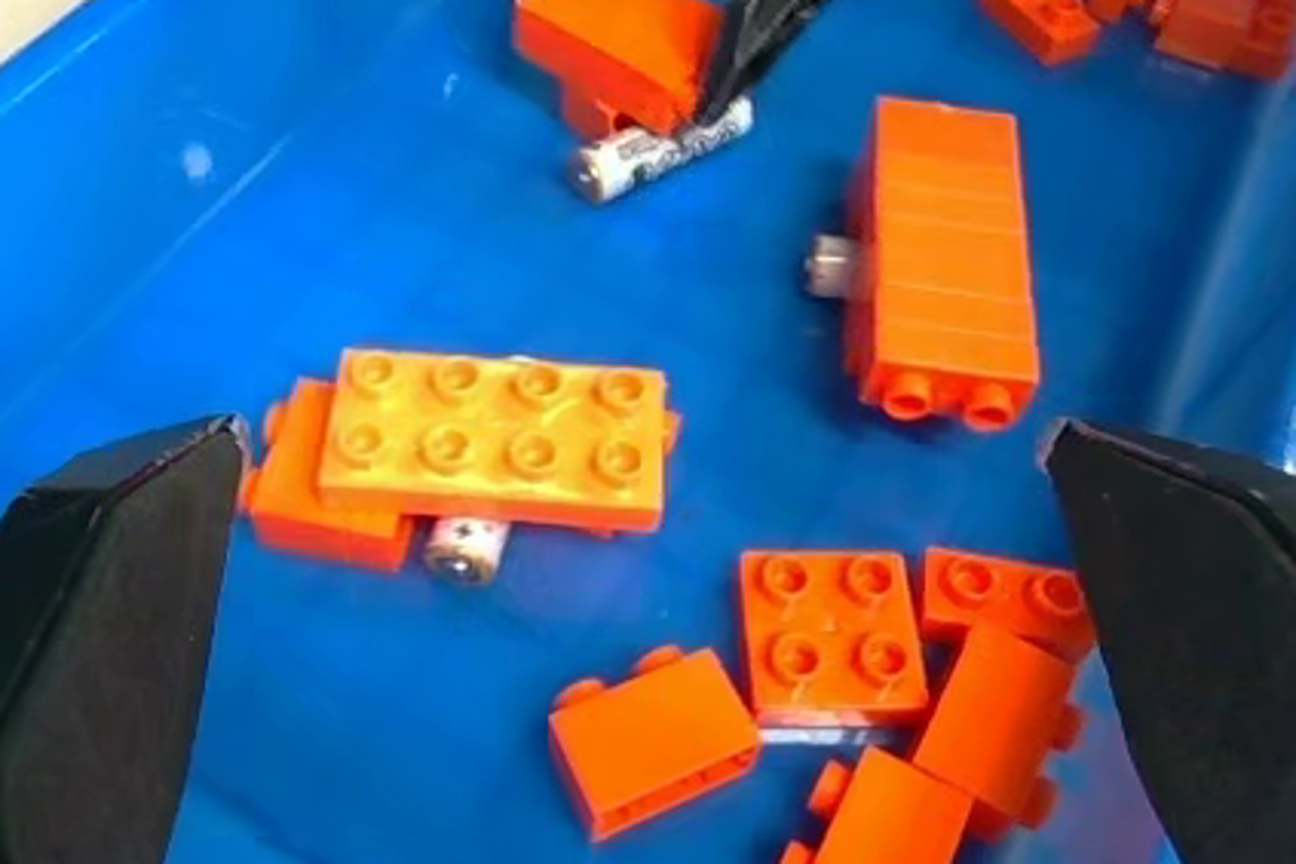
Guess the length of the flat two-row orange plate at <488, 436>. [mm] Digits only.
Answer: 59
The flat two-row orange plate at <488, 436> from the silver battery at <666, 151>, distance, in mm? Digits only.
Answer: 95
